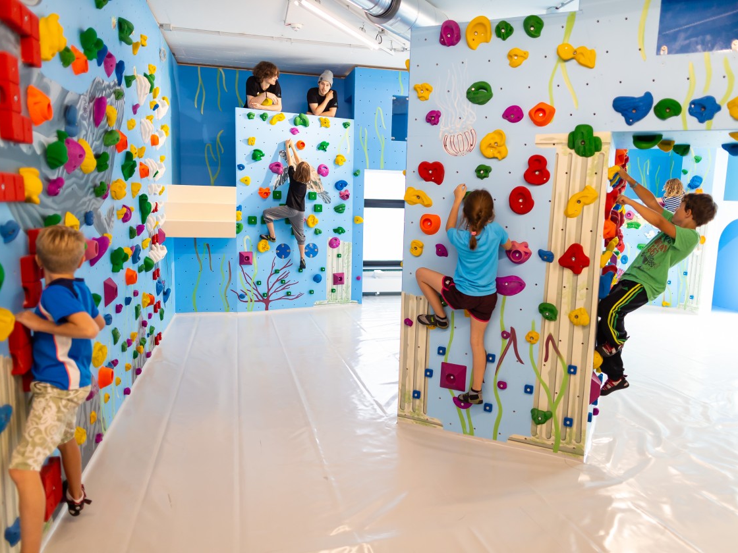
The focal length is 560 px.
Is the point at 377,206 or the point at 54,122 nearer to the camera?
the point at 54,122

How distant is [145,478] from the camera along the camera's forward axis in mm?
2625

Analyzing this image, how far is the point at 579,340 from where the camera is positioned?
2.86 meters

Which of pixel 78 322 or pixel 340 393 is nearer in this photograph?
pixel 78 322

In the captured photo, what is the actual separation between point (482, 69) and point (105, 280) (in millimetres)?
2275

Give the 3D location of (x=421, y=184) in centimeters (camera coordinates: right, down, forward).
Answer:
(30, -52, 315)

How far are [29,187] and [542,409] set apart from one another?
2549mm

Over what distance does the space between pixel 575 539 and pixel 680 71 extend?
211 centimetres

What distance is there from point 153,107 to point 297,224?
2.06m

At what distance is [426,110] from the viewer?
10.2 feet

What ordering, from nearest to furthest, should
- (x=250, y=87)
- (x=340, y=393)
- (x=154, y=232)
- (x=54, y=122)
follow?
(x=54, y=122), (x=340, y=393), (x=154, y=232), (x=250, y=87)

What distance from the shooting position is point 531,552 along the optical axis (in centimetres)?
213

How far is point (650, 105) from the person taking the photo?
2.58m

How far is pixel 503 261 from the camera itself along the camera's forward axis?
117 inches

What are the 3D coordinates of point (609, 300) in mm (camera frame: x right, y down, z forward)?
(1288, 129, 2940)

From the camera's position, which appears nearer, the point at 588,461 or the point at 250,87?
the point at 588,461

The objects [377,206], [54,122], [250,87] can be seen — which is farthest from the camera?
[377,206]

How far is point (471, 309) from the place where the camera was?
2987 mm

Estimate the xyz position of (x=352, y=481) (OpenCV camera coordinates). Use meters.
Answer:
(-0.07, 0.97, 2.63)

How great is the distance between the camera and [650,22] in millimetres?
2531

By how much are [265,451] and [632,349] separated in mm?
3549

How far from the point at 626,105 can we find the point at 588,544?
197cm

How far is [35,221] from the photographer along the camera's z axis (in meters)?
2.05
